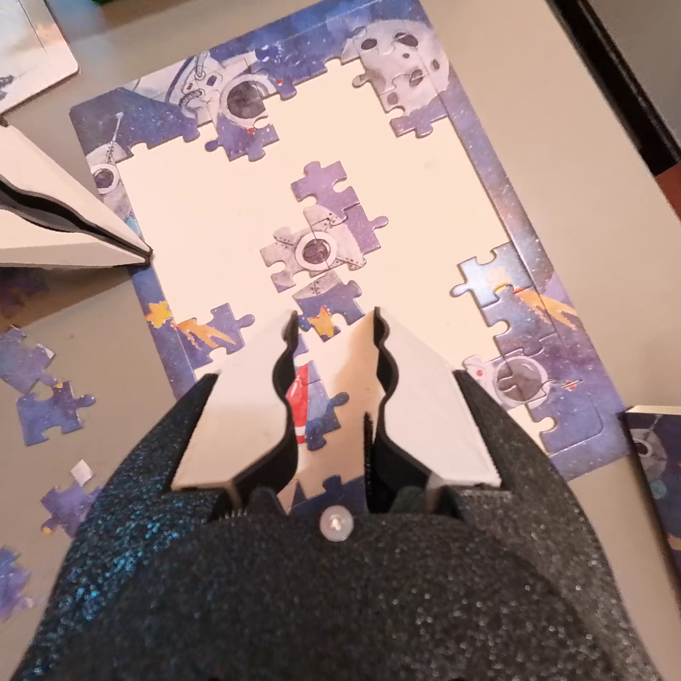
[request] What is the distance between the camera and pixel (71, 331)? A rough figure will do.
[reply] 16 cm.
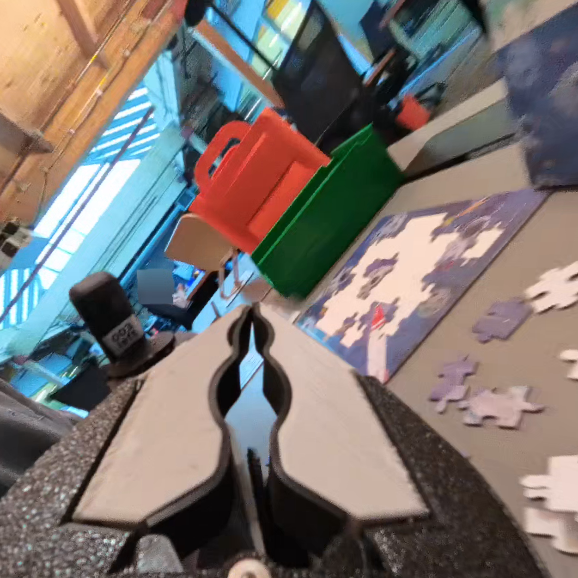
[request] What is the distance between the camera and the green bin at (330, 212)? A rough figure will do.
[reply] 66 cm.
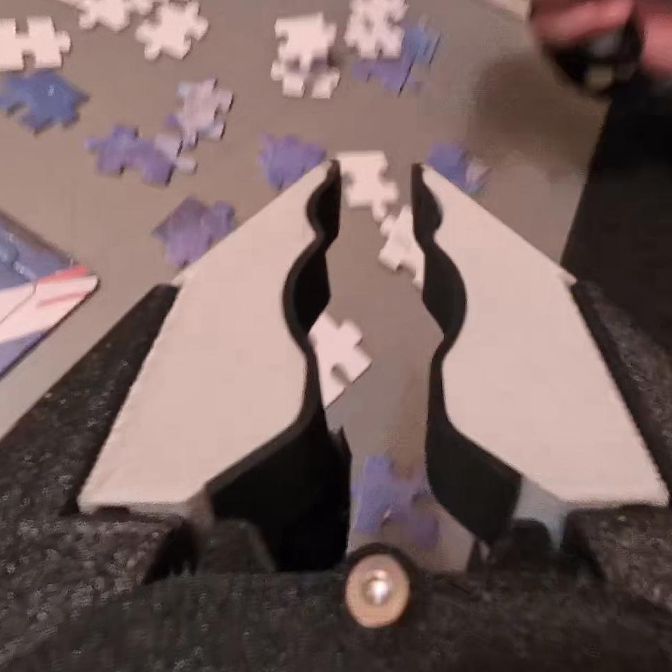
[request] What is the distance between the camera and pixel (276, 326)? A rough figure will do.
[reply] 9 cm.
